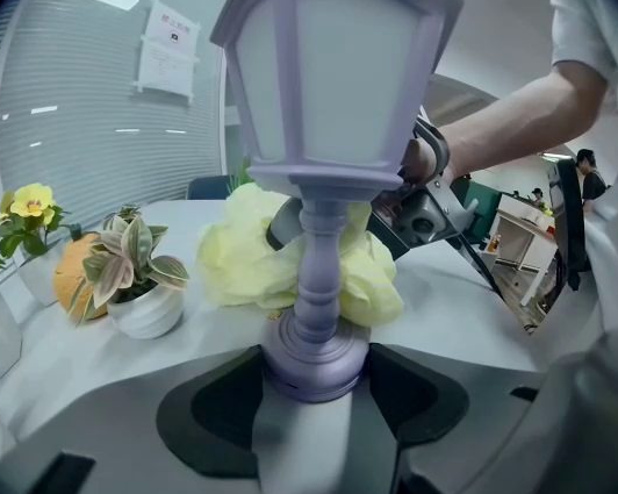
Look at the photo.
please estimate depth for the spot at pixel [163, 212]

About 0.469 meters.

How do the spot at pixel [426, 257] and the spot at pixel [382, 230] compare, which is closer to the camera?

Looks like the spot at pixel [382, 230].

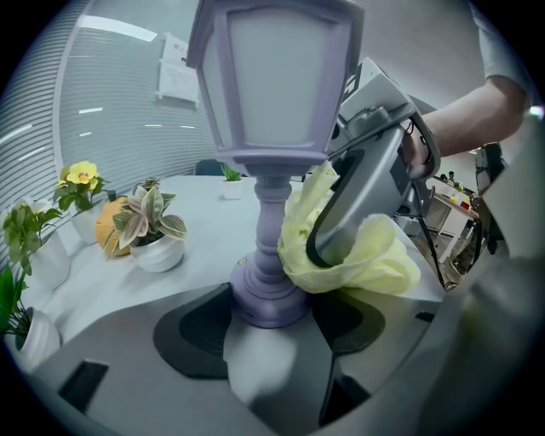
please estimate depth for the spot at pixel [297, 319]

About 0.085 meters.

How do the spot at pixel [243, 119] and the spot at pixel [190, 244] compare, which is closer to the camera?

Looks like the spot at pixel [243, 119].

